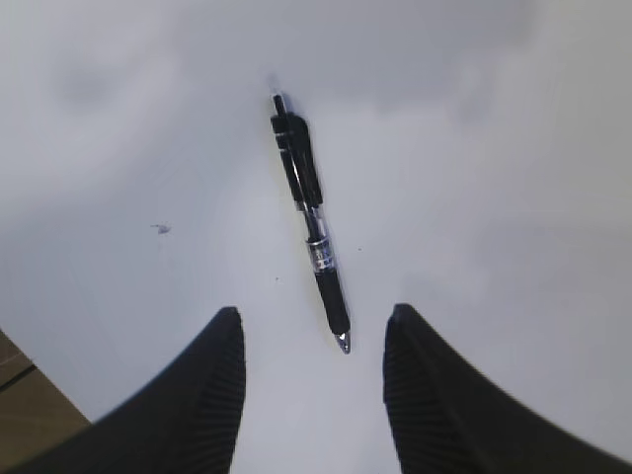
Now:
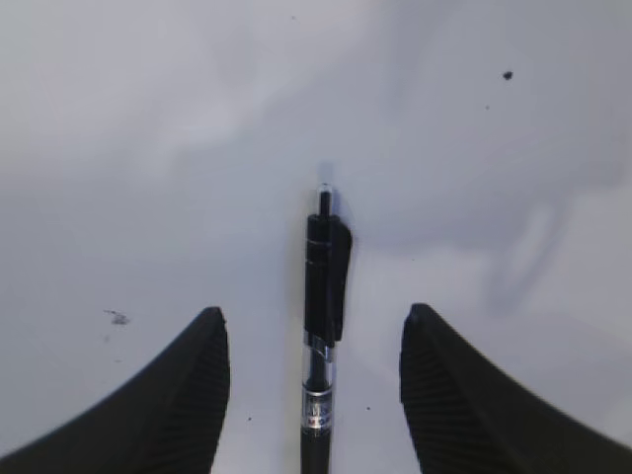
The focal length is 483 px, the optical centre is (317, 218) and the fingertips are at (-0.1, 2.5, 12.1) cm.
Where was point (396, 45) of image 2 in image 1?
out of view
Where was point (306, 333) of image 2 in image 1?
[296, 202]
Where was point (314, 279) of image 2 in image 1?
[288, 162]
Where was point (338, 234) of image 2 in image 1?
[295, 124]
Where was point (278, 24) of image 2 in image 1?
out of view
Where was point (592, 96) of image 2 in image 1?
out of view
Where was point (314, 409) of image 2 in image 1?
[318, 254]
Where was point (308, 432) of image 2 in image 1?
[319, 273]
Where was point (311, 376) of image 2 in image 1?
[309, 232]
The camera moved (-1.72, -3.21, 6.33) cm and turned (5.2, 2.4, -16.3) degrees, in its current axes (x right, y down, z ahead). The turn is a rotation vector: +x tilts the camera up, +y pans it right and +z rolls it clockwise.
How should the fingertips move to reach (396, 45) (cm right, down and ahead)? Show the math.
Match in image 1: out of view, so can't triangulate
Estimated depth ≈ 16.0 cm
Right of the camera = (x − centre x) × depth / focal length = (396 − 317) × 16.0 / 483 = 2.6 cm
Down from the camera = (y − centre y) × depth / focal length = (45 − 218) × 16.0 / 483 = -5.7 cm
Offset = (right, down, depth) − fingertips = (2.6, -5.7, 16.0) − (-0.1, 2.5, 12.1) = (2.7, -8.2, 3.9) cm
Would closing now pinch that exact spot? no
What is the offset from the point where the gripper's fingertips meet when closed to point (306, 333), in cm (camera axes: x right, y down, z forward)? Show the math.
Match in image 1: (296, 202)
Lens distortion: small
Without the rotation = (296, 202) rotated by (-5.2, -2.4, 16.3) degrees = (275, 237)
Disparity in y = 237 − 333 = -96 px
Pixels from centre = 237 − 218 = 19 px
Depth = (focal length × move down − pixels from centre × move ahead) / disparity = (483 × (-3.21) − 19 × 6.33) / (-96) = (-1550.43 − 120.27) / (-96) = -1670.7 / (-96) = 17.4 cm
Right of the camera = (x − centre x) × depth / focal length = (306 − 317) × 17.4 / 483 = -0.4 cm
Down from the camera = (y − centre y) × depth / focal length = (333 − 218) × 17.4 / 483 = 4.1 cm
Offset = (right, down, depth) − fingertips = (-0.4, 4.1, 17.4) − (-0.1, 2.5, 12.1) = (-0.3, 1.6, 5.3) cm
Would closing now pinch that exact spot? no
